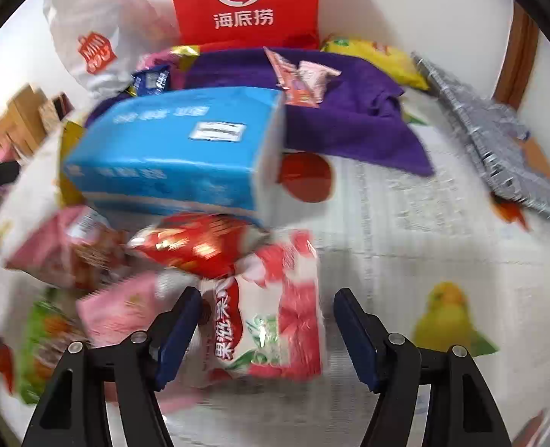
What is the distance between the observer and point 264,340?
0.272ft

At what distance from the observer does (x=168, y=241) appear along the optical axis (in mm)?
103

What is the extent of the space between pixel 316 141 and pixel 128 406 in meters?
0.193

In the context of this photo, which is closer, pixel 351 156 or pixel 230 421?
pixel 230 421

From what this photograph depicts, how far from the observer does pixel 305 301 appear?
0.090 metres

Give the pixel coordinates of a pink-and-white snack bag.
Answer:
(275,315)

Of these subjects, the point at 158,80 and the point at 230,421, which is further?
the point at 158,80

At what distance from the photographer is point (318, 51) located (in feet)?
0.883

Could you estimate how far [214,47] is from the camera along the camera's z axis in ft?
0.969

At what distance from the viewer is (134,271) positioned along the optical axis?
12.5 cm

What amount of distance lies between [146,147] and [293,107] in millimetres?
109

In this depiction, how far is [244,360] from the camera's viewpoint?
0.261 feet

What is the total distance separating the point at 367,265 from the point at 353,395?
7.5 centimetres

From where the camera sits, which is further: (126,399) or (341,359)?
(341,359)

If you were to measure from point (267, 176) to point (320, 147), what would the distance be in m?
0.076

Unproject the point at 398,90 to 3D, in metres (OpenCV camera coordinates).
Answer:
(0.160, -0.173, 0.237)

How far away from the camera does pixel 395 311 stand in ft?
0.372

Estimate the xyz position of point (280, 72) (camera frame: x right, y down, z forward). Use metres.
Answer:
(0.008, -0.172, 0.226)
